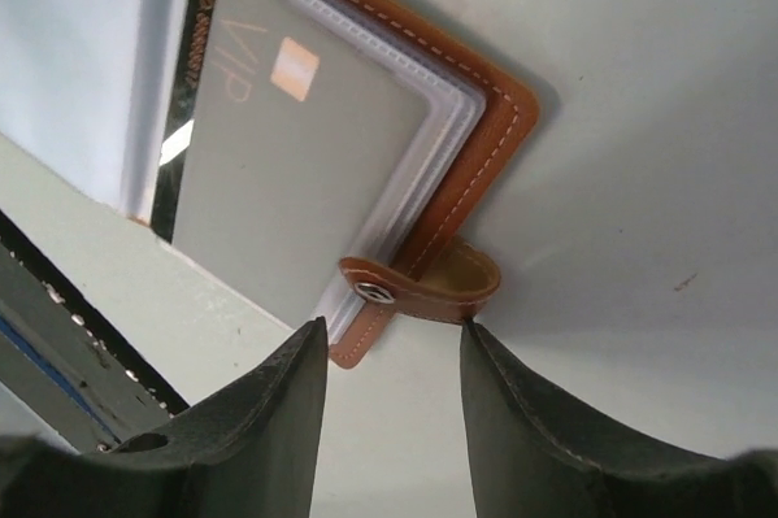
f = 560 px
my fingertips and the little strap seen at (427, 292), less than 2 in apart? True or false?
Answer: True.
